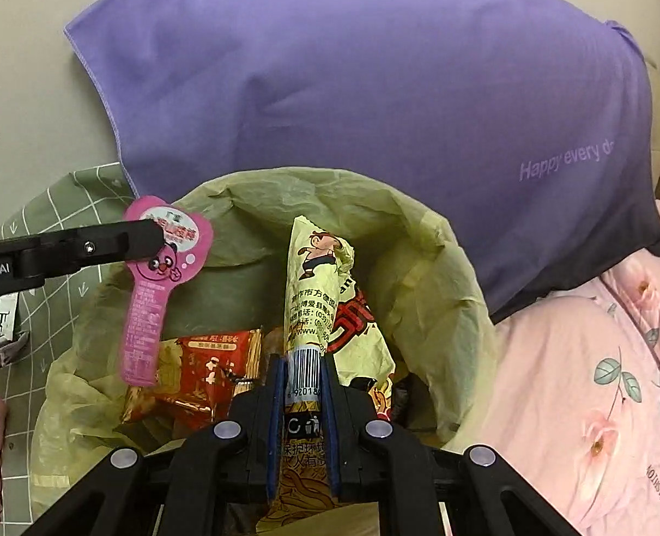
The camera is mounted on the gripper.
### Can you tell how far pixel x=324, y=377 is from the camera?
10 centimetres

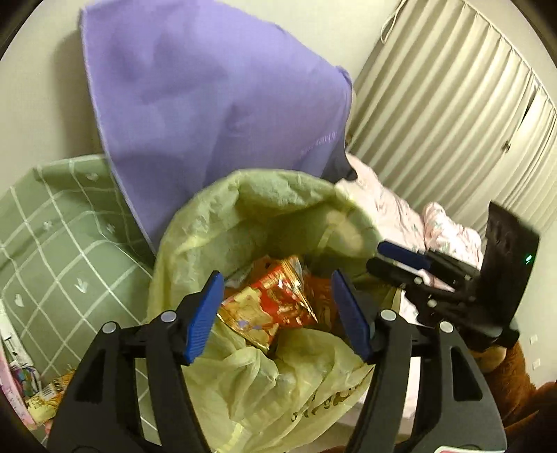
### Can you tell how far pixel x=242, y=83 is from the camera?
21 centimetres

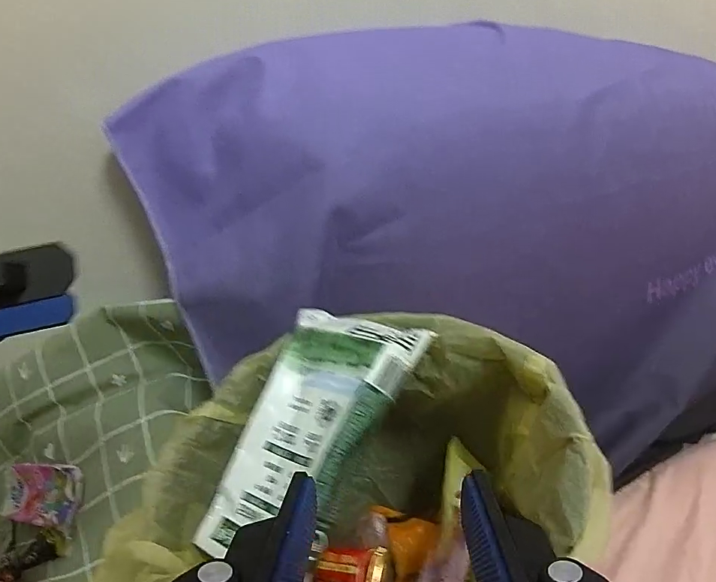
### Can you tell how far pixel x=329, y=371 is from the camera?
23 centimetres

